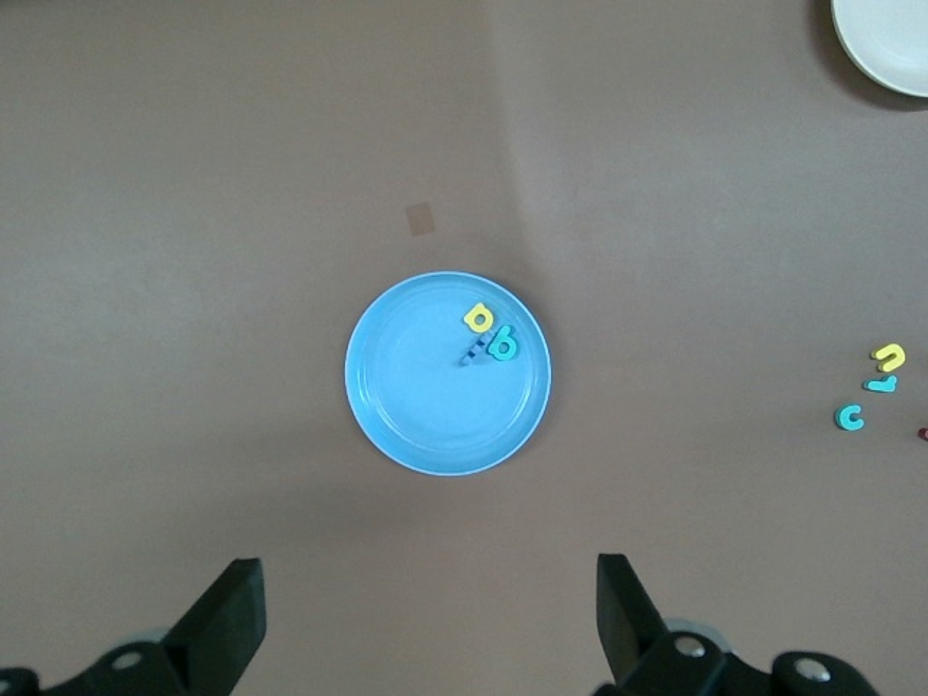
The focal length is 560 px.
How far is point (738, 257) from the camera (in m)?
0.540
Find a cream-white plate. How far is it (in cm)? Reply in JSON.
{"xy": [885, 32], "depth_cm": 51.3}
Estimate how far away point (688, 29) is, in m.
0.523
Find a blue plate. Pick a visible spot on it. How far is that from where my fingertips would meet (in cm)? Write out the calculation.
Where the fingertips would meet: pixel (433, 566), depth ≈ 16.4 cm
Blue plate: pixel (442, 416), depth ≈ 56.2 cm
Forward = object depth - fingertip depth = 56.2 - 16.4 = 39.8 cm
Right of the fingertips ≈ -1.5 cm
Down from the fingertips ≈ 0.0 cm
Total distance = √(forward² + right² + down²) = √(39.8² + (-1.5)² + 0.0²) = 39.8 cm
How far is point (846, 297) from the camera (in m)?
0.538
